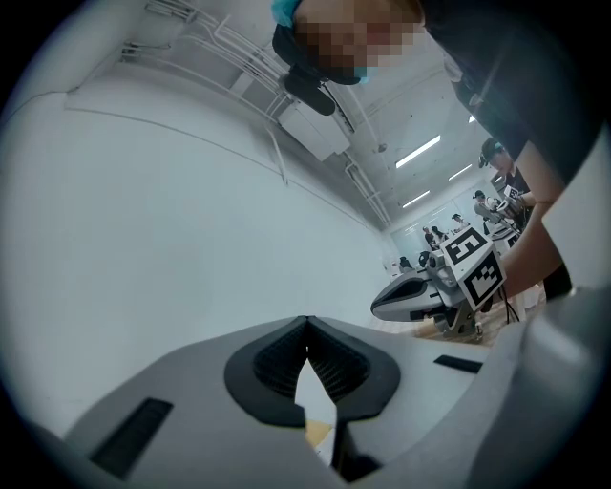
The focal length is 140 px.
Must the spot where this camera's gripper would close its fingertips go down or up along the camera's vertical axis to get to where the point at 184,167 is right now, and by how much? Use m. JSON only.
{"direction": "up", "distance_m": 0.415}

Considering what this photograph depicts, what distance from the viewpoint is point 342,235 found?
1.609 meters

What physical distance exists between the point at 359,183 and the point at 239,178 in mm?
2364

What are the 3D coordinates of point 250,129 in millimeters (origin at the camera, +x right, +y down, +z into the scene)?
(-552, -1165, 1167)

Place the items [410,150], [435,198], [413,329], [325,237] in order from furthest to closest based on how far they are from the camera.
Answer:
[435,198], [410,150], [325,237], [413,329]

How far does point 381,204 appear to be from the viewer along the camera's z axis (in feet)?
11.780

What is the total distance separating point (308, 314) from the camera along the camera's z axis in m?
0.675

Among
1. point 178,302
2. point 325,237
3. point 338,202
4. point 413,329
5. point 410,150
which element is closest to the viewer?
point 178,302

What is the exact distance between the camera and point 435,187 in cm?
474.2

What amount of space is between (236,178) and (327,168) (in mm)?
2482

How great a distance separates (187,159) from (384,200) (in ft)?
18.454

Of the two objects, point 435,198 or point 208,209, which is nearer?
point 208,209

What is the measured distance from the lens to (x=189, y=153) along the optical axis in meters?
0.548

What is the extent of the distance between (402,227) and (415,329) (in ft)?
20.952

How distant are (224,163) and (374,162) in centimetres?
349.3

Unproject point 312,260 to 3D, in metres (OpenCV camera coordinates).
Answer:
(0.046, 0.100, 0.939)

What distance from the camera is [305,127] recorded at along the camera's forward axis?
1.410 m

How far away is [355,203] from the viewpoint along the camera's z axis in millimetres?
3402

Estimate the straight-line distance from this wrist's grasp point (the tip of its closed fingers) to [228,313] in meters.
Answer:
0.442

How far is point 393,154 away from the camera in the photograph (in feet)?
8.653

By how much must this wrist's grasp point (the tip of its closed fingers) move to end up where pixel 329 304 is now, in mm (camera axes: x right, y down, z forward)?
(141, 311, 733)

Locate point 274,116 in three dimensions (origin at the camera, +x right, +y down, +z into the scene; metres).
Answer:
(-0.377, -1.557, 1.387)

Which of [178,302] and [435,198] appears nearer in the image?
[178,302]

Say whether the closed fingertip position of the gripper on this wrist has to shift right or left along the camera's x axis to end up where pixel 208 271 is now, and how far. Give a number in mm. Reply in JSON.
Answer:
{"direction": "left", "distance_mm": 340}

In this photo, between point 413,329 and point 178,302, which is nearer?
point 178,302

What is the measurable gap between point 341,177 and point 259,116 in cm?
229.5

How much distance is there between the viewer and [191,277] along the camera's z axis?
384 millimetres
